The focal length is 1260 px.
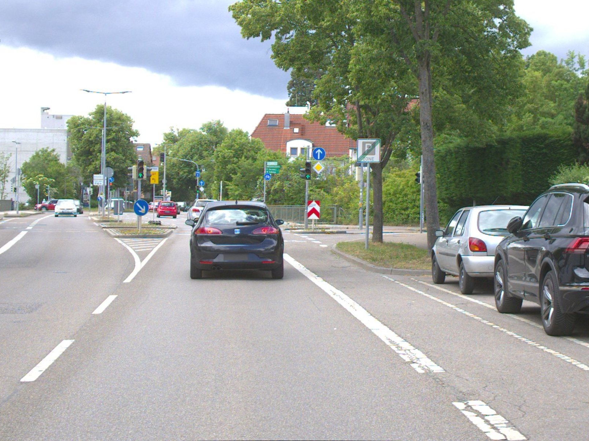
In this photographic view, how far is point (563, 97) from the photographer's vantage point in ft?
210

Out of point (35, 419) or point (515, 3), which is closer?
point (35, 419)

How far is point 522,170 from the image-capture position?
108 feet

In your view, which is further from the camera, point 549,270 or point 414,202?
point 414,202

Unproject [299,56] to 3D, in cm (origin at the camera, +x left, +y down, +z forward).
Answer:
(-13, -424, 3281)

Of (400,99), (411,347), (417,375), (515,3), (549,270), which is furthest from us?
(400,99)

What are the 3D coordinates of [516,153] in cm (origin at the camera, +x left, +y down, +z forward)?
(-583, -174, 3309)

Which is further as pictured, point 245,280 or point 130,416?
point 245,280

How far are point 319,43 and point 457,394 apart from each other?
2287 cm

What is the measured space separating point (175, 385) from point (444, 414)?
246 cm

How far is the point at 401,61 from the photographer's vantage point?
25739 millimetres

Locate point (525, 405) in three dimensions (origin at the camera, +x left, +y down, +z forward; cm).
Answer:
(-172, 137, 943)

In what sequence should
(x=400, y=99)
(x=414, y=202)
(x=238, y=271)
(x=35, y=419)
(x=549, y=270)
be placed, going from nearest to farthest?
(x=35, y=419) → (x=549, y=270) → (x=238, y=271) → (x=400, y=99) → (x=414, y=202)

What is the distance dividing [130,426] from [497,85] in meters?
19.5

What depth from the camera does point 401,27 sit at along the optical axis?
25.3 meters

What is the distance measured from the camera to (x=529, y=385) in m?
10.4

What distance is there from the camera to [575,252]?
13.0m

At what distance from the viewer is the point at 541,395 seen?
9.88 meters

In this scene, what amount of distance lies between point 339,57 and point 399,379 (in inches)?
939

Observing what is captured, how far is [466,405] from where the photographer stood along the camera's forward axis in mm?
9436

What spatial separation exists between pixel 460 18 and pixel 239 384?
16008 mm

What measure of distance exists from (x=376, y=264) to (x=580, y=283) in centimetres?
1413

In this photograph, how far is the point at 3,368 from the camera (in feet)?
37.1
